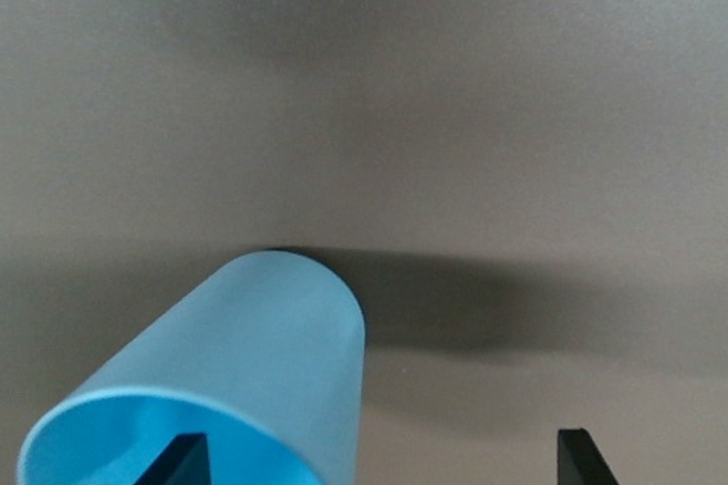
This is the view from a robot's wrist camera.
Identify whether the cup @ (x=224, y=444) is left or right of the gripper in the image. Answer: Left
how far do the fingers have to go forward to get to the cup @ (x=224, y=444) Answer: About 26 millimetres
